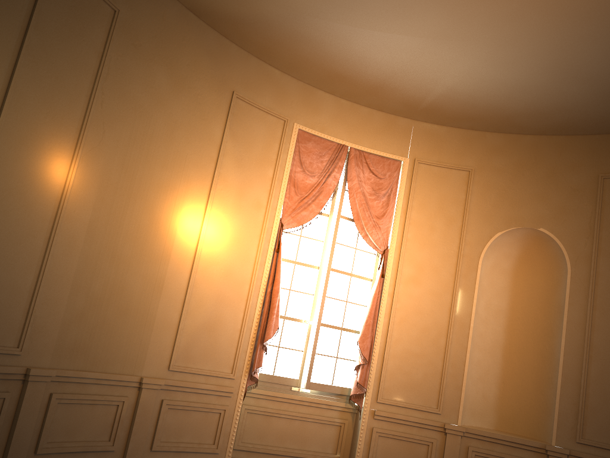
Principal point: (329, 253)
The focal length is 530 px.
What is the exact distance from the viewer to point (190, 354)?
197 inches

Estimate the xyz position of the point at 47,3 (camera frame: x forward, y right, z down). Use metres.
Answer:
(3.69, -1.96, -1.74)

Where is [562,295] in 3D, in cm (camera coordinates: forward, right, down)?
(578, 254, 46)

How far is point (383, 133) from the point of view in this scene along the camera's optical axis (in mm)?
6218

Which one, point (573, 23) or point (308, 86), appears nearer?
point (573, 23)

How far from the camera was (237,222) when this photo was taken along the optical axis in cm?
536

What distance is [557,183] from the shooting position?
5.92m

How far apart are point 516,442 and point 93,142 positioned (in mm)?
4863

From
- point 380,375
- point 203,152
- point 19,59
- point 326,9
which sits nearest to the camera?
point 19,59

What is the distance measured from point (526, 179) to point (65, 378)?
16.6 ft

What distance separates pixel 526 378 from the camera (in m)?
5.94

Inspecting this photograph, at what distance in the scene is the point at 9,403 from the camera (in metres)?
3.75

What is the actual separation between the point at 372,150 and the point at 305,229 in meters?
1.21

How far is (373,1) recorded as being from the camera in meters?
4.39

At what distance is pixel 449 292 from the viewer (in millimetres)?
5927

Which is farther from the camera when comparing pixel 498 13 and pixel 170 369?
pixel 170 369

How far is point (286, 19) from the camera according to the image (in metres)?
4.85

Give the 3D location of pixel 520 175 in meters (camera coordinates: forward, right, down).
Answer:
(6.07, 2.20, -0.89)

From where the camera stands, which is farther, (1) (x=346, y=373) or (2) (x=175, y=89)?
(1) (x=346, y=373)

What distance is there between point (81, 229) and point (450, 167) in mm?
4034

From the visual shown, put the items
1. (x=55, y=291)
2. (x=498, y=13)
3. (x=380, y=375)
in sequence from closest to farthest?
(x=55, y=291) < (x=498, y=13) < (x=380, y=375)

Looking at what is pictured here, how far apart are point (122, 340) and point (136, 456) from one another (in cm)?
102

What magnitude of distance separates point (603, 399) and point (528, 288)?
147 centimetres
